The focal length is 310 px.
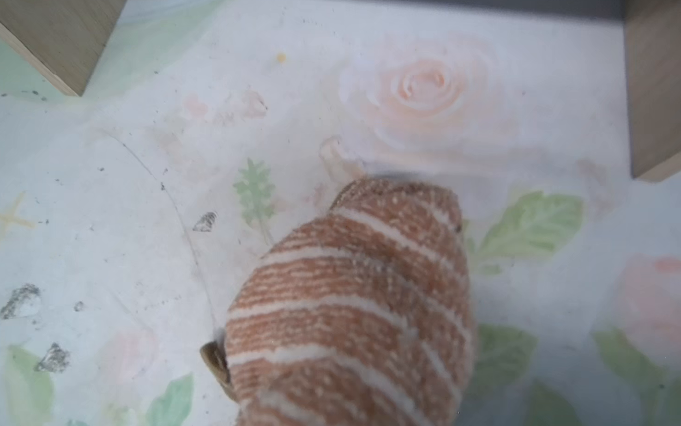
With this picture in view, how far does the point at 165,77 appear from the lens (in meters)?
0.19

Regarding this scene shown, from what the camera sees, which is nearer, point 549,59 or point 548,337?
point 548,337

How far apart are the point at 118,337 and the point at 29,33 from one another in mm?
154

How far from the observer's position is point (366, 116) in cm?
18.6

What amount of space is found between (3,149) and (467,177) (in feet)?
0.89

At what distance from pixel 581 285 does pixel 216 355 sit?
0.572 ft

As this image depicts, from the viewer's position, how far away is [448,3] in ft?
0.70

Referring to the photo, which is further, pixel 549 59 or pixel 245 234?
pixel 549 59

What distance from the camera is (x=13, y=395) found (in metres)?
0.13

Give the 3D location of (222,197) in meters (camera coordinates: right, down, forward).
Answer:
(-0.065, -0.007, 0.166)

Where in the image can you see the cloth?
[351, 332]

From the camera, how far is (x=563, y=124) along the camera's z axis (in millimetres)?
186

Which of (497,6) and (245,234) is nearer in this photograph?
(245,234)

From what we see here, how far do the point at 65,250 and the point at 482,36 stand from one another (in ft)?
0.87

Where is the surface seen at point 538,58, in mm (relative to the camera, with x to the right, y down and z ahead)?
(115, -83, 200)

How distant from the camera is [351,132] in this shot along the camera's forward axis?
183 mm

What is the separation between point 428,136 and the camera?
0.599 ft

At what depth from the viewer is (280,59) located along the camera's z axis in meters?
0.20
